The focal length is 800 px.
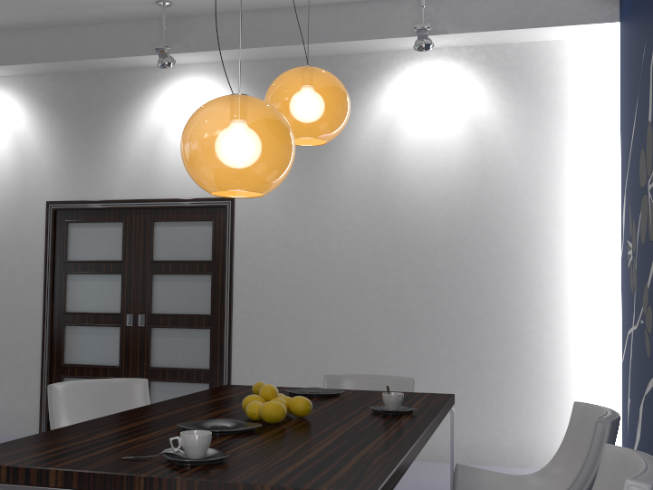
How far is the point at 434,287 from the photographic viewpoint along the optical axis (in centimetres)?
619

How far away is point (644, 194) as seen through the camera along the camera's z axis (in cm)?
453

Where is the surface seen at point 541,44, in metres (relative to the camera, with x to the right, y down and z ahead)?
(1.62, -1.51, 6.13)

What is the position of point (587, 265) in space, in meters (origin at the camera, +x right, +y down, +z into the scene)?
(1.92, 0.15, 5.93)

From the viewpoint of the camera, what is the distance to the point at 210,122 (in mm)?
2363

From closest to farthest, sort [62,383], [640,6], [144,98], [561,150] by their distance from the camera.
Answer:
[62,383], [640,6], [561,150], [144,98]

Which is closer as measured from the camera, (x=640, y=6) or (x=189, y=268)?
(x=640, y=6)

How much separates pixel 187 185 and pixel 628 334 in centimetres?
364

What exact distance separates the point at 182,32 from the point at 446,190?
248 centimetres

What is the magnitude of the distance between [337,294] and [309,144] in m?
3.06

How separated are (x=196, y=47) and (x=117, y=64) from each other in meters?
0.82

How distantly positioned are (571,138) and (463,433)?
7.72 ft

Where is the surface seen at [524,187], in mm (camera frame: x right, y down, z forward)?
(1493, -429, 6086)

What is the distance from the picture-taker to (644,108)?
4.55 m

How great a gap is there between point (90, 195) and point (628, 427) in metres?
4.66

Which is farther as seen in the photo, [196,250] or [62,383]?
[196,250]

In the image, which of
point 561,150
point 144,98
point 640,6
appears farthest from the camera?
point 144,98

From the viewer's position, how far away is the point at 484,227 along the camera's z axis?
6133 mm

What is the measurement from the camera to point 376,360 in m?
6.25

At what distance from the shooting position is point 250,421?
2.74 metres

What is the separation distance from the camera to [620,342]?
19.2 feet

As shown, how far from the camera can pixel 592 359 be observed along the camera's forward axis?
231 inches

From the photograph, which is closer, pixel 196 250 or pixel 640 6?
pixel 640 6
